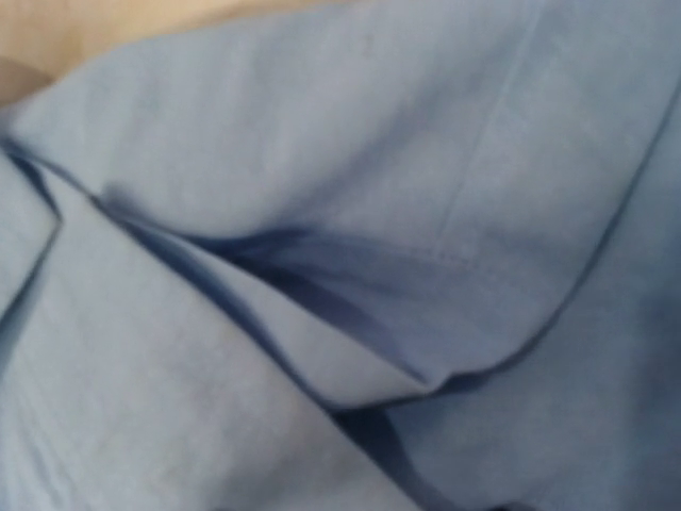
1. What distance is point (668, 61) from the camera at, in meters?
0.072 meters
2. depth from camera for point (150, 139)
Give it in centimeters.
10.4 centimeters
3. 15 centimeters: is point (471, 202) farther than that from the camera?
No
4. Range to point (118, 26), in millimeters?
147 millimeters
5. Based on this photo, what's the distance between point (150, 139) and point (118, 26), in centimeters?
6.8 centimeters
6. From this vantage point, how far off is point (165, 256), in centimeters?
10.1 centimeters
